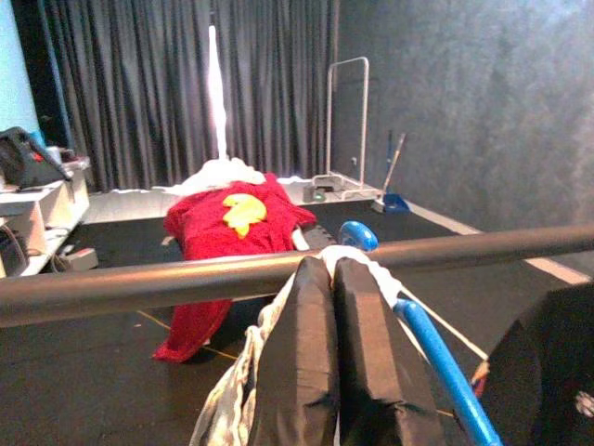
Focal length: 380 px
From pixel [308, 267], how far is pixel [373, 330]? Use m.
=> 0.028
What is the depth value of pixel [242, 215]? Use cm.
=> 145.6
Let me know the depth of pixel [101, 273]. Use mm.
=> 187
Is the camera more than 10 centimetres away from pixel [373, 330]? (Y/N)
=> N
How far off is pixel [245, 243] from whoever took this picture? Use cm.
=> 134.1
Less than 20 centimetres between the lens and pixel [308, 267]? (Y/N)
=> Y
